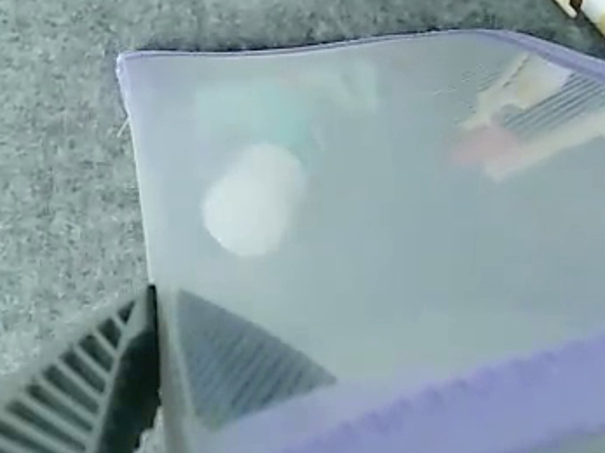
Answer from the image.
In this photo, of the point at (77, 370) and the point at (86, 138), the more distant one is the point at (86, 138).
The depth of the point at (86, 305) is 262 millimetres.
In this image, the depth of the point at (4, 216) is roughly 262 millimetres.
